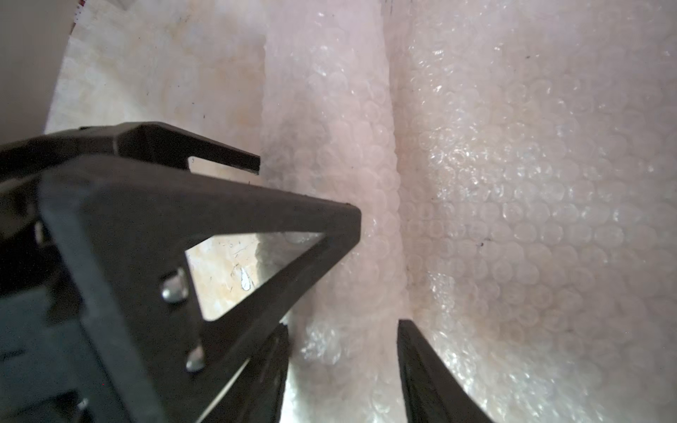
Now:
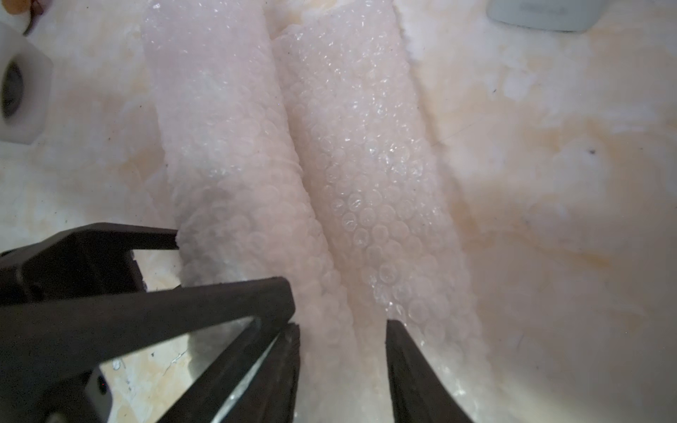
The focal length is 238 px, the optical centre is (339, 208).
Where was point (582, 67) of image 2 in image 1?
out of view
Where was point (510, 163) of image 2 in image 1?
out of view
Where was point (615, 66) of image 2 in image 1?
out of view
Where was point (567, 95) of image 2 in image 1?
out of view
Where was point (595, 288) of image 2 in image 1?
out of view
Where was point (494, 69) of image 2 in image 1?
out of view
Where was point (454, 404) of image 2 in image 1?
on the gripper
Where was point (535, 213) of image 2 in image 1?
out of view
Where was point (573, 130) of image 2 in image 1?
out of view
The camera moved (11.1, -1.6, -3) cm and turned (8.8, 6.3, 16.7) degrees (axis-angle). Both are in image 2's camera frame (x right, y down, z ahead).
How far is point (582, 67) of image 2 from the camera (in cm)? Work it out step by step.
Same point in image 1: out of view, so can't triangulate
Depth by eye ≈ 12.7 cm
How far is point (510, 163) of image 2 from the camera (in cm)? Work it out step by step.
Same point in image 1: out of view, so can't triangulate
Depth by eye ≈ 13.1 cm
